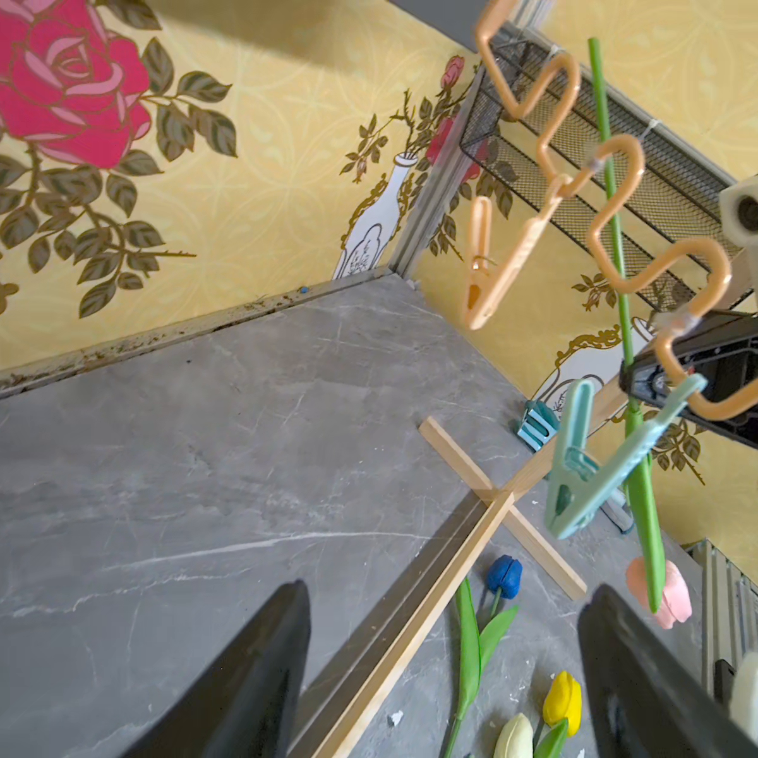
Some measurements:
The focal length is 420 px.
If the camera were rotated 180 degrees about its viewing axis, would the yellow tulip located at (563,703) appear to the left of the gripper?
yes
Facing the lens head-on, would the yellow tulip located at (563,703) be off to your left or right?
left
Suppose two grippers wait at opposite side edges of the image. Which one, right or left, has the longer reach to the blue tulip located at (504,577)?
left
